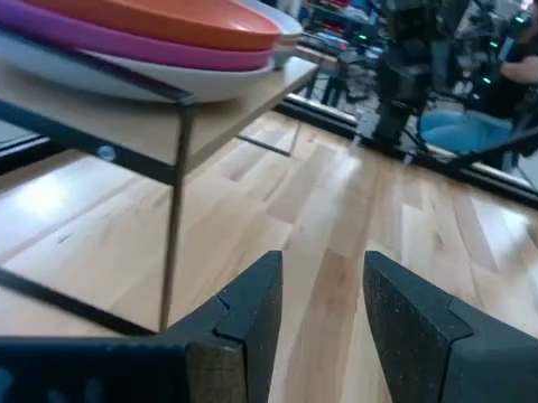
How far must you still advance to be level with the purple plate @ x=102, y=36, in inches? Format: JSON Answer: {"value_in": 3.2}
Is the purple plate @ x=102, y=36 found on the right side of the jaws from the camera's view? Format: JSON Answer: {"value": false}
